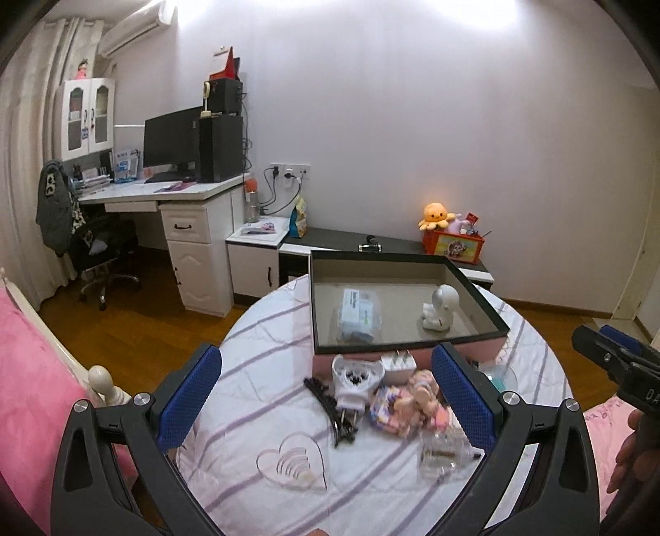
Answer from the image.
Where along the depth axis is pixel (211,280), counting from the camera, in meters? I'd estimate 1.2 m.
Straight-line distance, pixel (289,116) to the black hair clip located at (334,417), in meters? approx 1.5 m
The black hair clip located at (334,417) is how far from the camera, in meters? It's about 0.2 m away.
